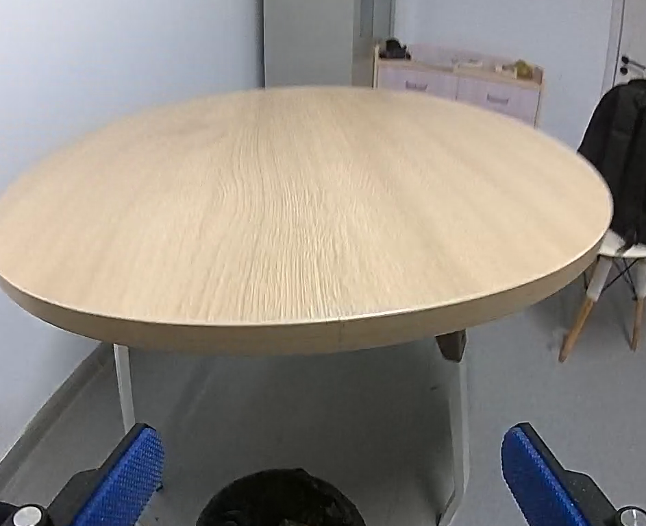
Prompt: Work out how far point (607, 16) is from the camera's viewpoint.
Response: 64.0 in

Prompt: Work out how far point (264, 237) is from the camera's viewpoint.
Response: 11.8 in

Prompt: Work out how far point (159, 284) is from the camera's viewpoint.
Response: 10.0 in

Prompt: Work out how far point (588, 169) is from the camera's viewpoint.
Response: 19.0 in

Prompt: Work out how far point (436, 178) is from the camera's viewpoint.
Response: 16.0 in

